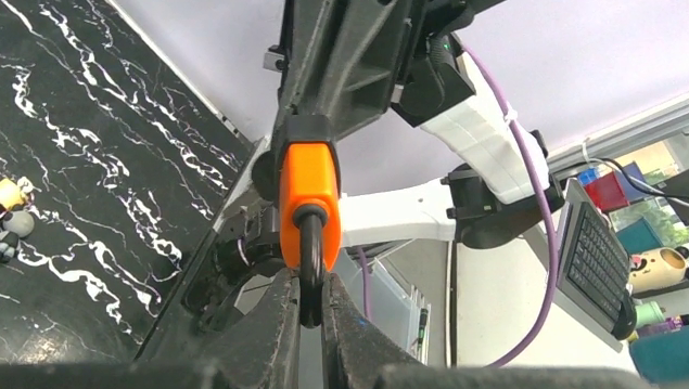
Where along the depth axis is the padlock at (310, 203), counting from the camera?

5.6 inches

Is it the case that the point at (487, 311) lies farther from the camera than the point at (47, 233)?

Yes

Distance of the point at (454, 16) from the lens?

12.9 inches

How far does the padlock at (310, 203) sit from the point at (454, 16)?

9.3 inches

